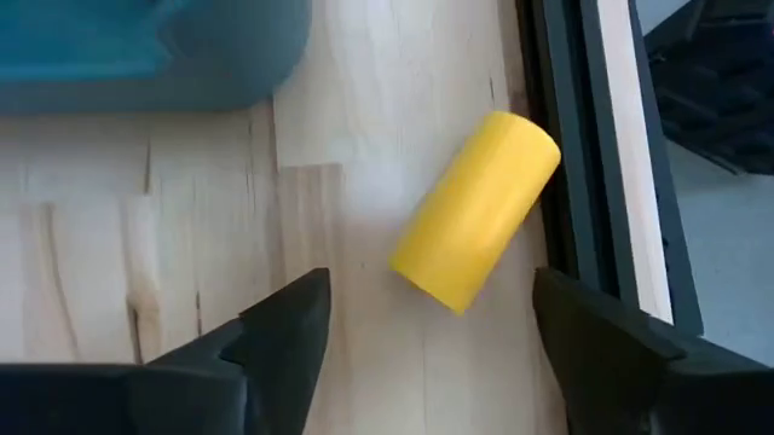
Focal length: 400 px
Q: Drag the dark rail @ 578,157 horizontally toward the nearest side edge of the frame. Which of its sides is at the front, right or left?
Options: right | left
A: right
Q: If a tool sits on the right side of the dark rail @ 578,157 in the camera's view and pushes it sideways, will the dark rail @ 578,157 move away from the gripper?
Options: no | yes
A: no
